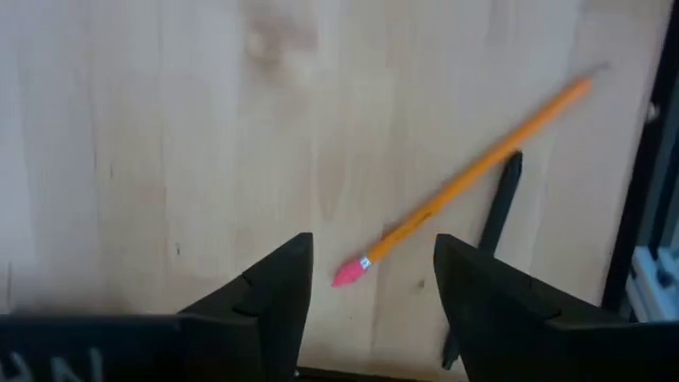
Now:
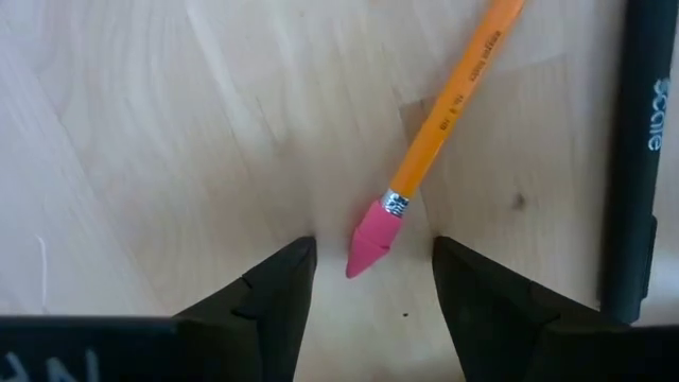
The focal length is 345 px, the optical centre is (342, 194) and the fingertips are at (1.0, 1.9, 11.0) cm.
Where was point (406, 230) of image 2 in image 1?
[366, 277]
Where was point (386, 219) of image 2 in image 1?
[358, 267]
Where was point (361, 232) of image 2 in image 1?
[346, 270]
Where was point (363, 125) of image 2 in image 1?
[365, 225]
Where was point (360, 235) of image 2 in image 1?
[345, 270]
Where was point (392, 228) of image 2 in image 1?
[359, 272]
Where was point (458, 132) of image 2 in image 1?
[402, 244]
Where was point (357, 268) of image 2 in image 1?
[337, 284]
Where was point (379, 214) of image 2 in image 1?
[356, 266]
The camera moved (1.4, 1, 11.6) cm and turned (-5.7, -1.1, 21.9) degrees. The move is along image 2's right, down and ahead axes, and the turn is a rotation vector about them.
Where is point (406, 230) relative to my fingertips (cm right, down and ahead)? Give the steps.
Match in image 1: (366, 277)
Lens distortion: small
Without the rotation = (366, 277) rotated by (5.7, 1.1, -21.9) degrees = (394, 227)
Parallax in x = 394 - 406 = -12 px
Pixels from centre = 394 - 342 = 52 px
Depth = (focal length * move right - pixels from centre * move ahead) / parallax = (345 * 1.4 - 52 * 11.6) / (-12) = (483 - 603.2) / (-12) = -120.2 / (-12) = 10.0 cm
Right of the camera = (x - centre x) * depth / focal length = (406 - 342) * 10.0 / 345 = 1.9 cm
Down from the camera = (y - centre y) * depth / focal length = (230 - 194) * 10.0 / 345 = 1.0 cm
Offset = (right, down, depth) - fingertips = (1.9, 1.0, 10.0) - (1.0, 1.9, 11.0) = (0.9, -0.9, -1.0) cm
Between the fingers? maybe
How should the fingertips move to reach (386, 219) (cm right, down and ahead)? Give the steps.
Match in image 1: (358, 267)
Lens distortion: small
Without the rotation = (358, 267) rotated by (5.7, 1.1, -21.9) degrees = (384, 220)
Parallax in x = 384 - 386 = -2 px, too small to triangulate
Depth ≈ 9.8 cm
Right of the camera = (x - centre x) * depth / focal length = (386 - 342) * 9.8 / 345 = 1.2 cm
Down from the camera = (y - centre y) * depth / focal length = (219 - 194) * 9.8 / 345 = 0.7 cm
Offset = (right, down, depth) - fingertips = (1.2, 0.7, 9.8) - (1.0, 1.9, 11.0) = (0.2, -1.2, -1.2) cm
Between the fingers? maybe
